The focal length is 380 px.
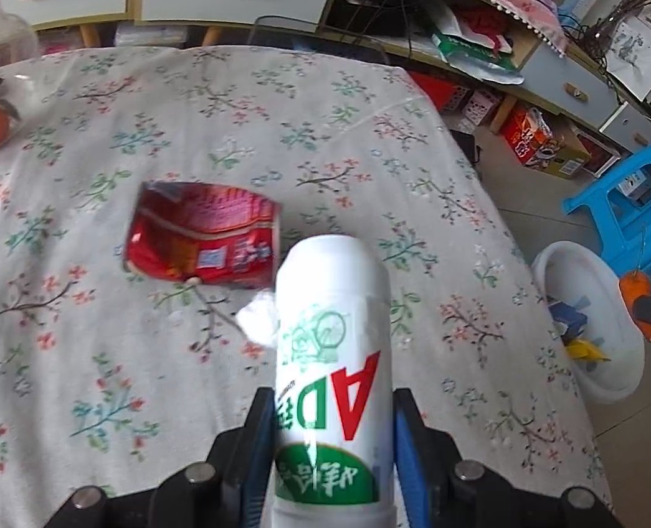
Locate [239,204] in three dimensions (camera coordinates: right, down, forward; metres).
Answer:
(-0.047, -0.033, 0.204)

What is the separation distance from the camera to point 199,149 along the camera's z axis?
0.27 metres

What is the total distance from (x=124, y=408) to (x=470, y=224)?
286 millimetres

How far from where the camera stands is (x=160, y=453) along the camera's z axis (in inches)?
6.10

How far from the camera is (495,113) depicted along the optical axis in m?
1.06

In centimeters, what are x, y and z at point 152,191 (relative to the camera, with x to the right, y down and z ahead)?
(-8.8, -3.9, 18.1)

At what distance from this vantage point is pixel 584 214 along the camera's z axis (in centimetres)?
106.4

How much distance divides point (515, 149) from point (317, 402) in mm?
1231

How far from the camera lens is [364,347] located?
0.10 m

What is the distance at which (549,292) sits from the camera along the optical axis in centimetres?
43.4

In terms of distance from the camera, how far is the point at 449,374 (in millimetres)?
224

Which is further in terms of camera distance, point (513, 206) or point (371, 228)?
point (513, 206)

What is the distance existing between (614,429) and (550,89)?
93.2 centimetres

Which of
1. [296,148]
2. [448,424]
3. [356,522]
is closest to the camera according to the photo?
[356,522]

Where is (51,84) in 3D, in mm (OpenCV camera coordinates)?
(-249, -174, 256)

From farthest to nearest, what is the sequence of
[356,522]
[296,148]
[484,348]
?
[296,148]
[484,348]
[356,522]

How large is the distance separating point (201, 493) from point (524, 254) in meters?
0.92

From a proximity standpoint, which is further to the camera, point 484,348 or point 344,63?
point 344,63

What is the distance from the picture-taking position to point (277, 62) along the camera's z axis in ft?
1.18

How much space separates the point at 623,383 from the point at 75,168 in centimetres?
54.2

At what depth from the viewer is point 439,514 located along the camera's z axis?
0.07 m

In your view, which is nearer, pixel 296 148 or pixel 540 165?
pixel 296 148

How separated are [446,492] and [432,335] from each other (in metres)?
0.17
